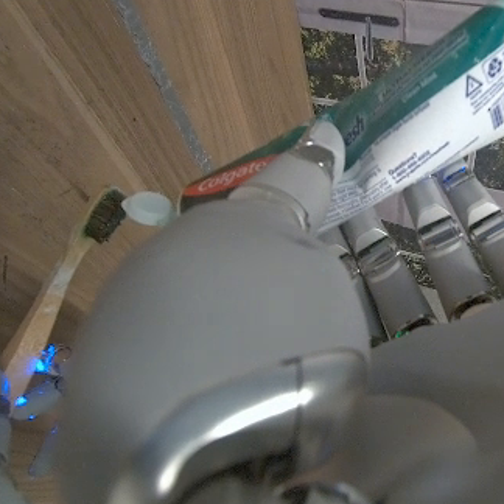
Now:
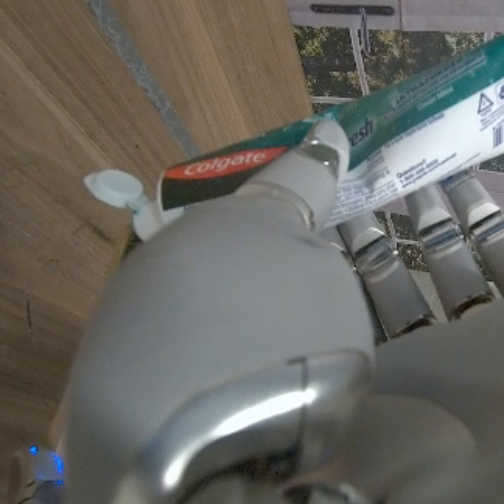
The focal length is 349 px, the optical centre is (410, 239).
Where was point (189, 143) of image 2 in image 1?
[186, 125]
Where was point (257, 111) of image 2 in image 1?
[257, 103]
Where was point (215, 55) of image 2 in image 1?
[221, 43]
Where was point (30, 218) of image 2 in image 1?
[18, 173]
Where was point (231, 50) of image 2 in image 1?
[237, 41]
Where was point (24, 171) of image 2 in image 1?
[18, 127]
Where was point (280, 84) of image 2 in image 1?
[283, 81]
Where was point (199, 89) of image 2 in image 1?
[202, 73]
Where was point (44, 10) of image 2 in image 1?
out of view
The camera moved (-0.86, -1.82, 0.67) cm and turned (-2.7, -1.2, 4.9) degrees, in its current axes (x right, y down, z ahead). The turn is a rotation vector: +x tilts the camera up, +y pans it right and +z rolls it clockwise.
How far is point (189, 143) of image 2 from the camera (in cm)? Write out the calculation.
In image 1: (186, 125)
Lens distortion: small, but non-square pixels can throw off triangulation
Depth by eye ≈ 37.8 cm
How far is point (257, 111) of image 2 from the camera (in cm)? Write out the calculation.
In image 1: (257, 103)
Lens distortion: small, but non-square pixels can throw off triangulation
Depth by eye ≈ 47.8 cm
